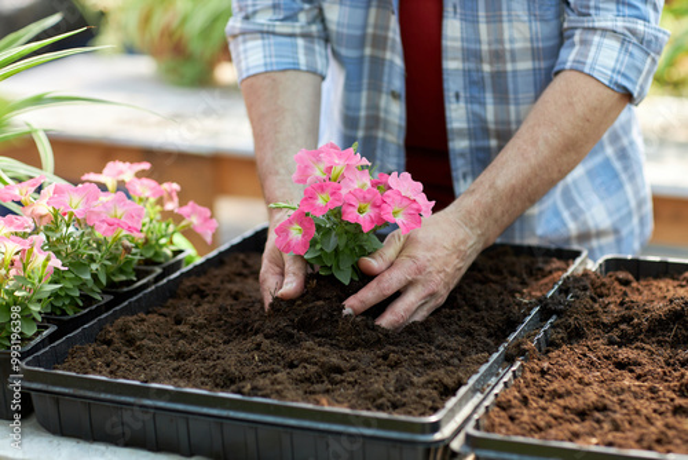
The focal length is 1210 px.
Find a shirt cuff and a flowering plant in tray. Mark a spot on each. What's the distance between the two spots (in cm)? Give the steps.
Shirt cuff: pixel (614, 53), depth ~ 153.3 cm
Flowering plant in tray: pixel (346, 210), depth ~ 131.2 cm
Gap in the image plane ~ 39.7 cm
Depth gap = 153.3 - 131.2 = 22.1 cm
Distance = sqrt(gap in the image plane**2 + depth gap**2) = sqrt(39.7**2 + 22.1**2) = 45.4 cm
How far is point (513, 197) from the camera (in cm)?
151.1
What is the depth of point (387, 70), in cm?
173.7
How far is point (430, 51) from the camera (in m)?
1.724
